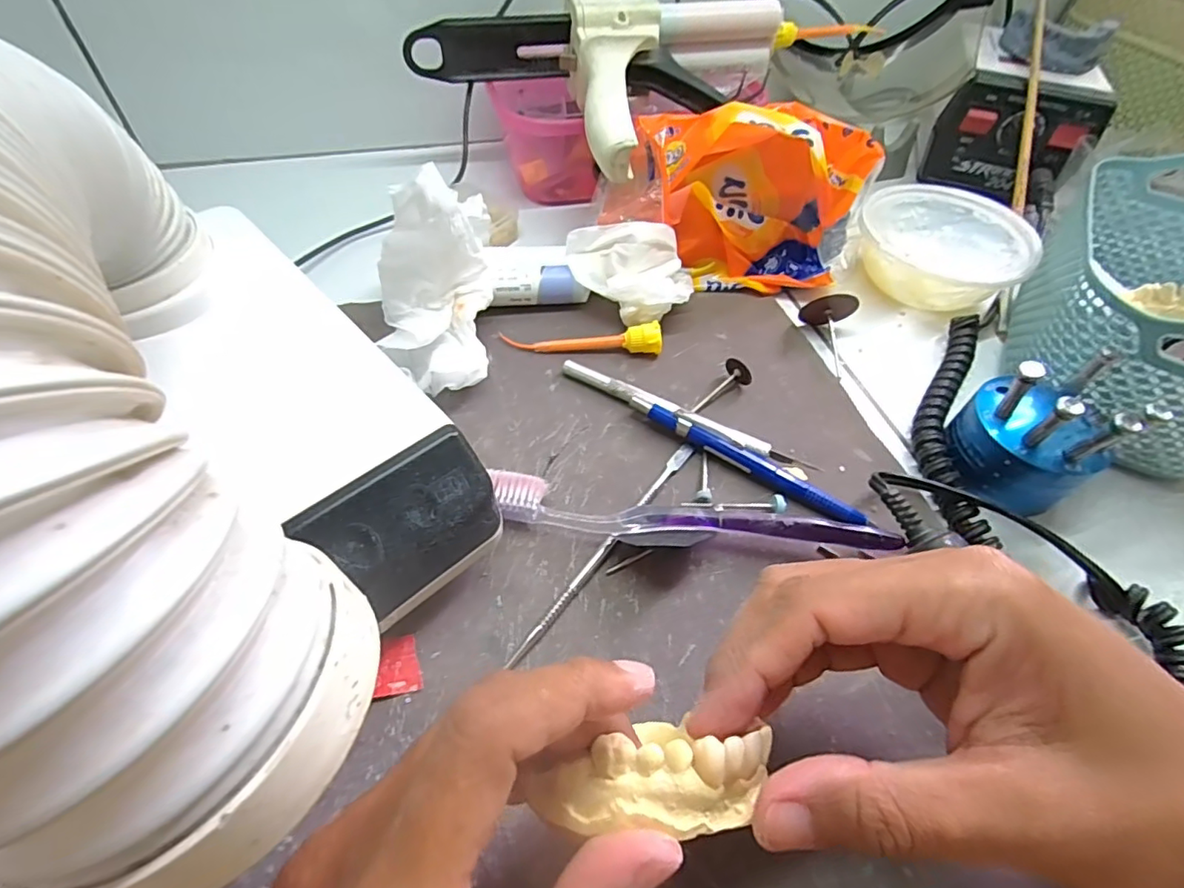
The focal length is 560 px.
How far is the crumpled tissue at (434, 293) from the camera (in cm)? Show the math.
Opposite edges: (431, 162), (431, 396)
Real span ≈ 11.3 cm
Span in the image = 396 - 162 = 234 px
Distance from the camera = focal length · real span / span in the image = 560 · 11.3 / 234 = 27.0 cm
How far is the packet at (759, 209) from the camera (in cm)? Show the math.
Opposite edges: (637, 119), (853, 209)
Real span ≈ 14.1 cm
Span in the image = √((853 - 637)² + (209 - 119)²) = 234 px
Distance from the camera = focal length · real span / span in the image = 560 · 14.1 / 234 = 33.7 cm
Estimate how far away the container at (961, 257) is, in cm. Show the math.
Opposite edges: (858, 251), (1043, 251)
Real span ≈ 12.0 cm
Span in the image = 1043 - 858 = 185 px
Distance from the camera = focal length · real span / span in the image = 560 · 12.0 / 185 = 36.3 cm
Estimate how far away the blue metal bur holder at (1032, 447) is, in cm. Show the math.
Opposite edges: (946, 449), (1144, 424)
Real span ≈ 9.2 cm
Span in the image = √((1144 - 946)² + (449 - 424)²) = 200 px
Distance from the camera = focal length · real span / span in the image = 560 · 9.2 / 200 = 25.8 cm
